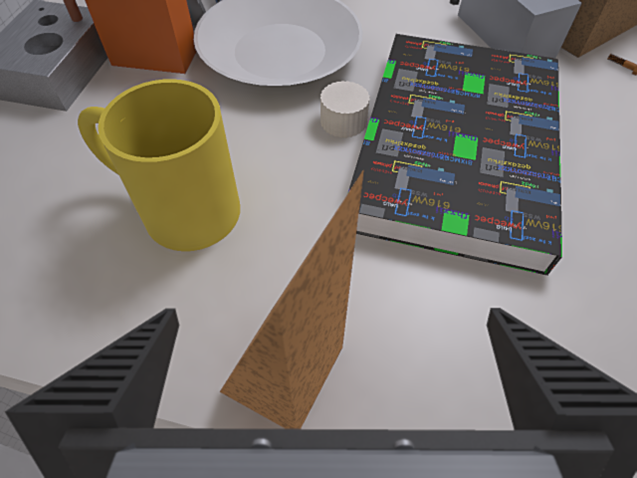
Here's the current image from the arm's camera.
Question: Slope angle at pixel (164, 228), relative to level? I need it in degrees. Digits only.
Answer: 90

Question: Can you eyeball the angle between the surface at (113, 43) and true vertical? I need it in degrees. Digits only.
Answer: 0

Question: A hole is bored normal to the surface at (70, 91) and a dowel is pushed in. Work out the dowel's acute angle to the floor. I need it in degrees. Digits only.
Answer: 0

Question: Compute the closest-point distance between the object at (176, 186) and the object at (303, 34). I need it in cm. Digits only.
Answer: 8.1

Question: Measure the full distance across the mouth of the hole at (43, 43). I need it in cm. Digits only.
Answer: 3.0

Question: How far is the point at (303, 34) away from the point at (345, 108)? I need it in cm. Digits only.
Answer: 13.1

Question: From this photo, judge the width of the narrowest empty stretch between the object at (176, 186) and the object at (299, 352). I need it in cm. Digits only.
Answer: 6.3

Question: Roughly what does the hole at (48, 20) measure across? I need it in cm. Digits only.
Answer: 1.6

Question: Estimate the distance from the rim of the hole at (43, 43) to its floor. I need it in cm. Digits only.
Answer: 1.2

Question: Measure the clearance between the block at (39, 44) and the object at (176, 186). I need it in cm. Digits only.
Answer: 9.2

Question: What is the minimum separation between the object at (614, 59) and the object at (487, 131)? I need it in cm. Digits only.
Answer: 6.5

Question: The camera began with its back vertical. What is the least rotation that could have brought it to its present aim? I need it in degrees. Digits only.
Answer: 56

